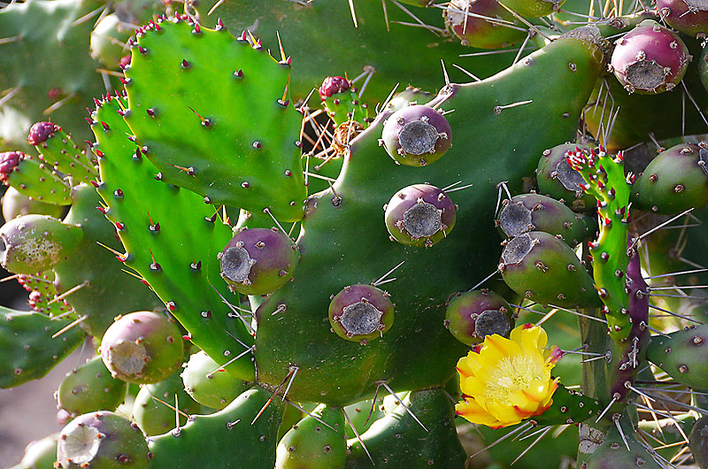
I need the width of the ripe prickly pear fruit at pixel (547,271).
about 1.5 inches
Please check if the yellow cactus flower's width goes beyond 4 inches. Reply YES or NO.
NO
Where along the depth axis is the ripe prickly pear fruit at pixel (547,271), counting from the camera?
about 23.9 inches
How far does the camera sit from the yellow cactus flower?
about 23.6 inches
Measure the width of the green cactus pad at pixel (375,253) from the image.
about 7.1 inches
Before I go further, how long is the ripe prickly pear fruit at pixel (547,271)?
about 2.4 inches
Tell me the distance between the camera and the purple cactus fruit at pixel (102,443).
about 24.5 inches
